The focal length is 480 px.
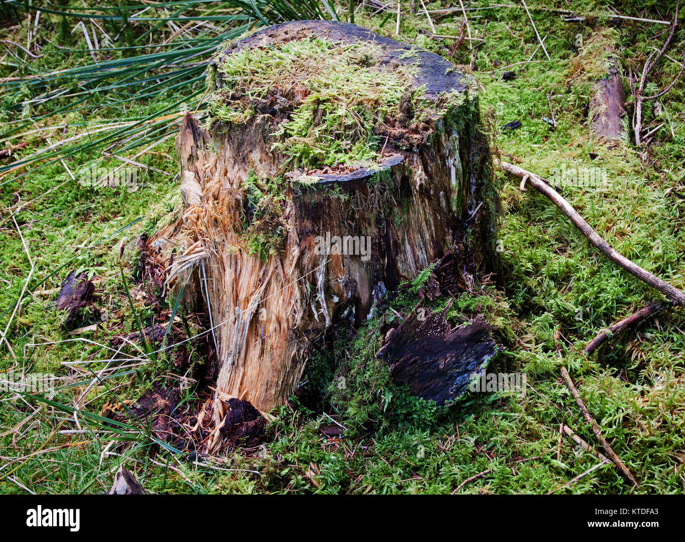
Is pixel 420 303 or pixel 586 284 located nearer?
pixel 420 303

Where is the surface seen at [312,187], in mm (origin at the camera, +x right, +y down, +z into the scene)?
(-121, -332, 1939)

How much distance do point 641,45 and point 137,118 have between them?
3.94 meters

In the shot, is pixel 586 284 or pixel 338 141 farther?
pixel 586 284

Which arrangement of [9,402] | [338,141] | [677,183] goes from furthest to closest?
[677,183]
[9,402]
[338,141]

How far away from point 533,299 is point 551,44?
255 cm

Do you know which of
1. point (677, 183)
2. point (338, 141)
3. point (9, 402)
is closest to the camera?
point (338, 141)

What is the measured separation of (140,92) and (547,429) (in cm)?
382

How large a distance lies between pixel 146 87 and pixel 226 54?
1.98 meters

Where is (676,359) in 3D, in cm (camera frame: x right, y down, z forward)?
(160, 42, 232)

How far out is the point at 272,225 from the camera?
7.20 feet

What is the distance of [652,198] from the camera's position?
298 centimetres

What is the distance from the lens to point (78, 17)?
155 inches

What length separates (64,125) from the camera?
402 cm

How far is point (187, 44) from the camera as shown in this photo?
173 inches

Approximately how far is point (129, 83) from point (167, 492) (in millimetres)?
3259

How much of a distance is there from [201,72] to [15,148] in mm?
1660

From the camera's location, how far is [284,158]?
216cm

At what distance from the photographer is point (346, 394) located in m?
2.29

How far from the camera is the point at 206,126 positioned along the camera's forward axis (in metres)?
2.32

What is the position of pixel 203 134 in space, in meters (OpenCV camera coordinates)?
(-0.70, -0.68, 2.42)

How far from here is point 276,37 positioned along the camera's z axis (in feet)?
8.83

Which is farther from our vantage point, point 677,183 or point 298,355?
point 677,183
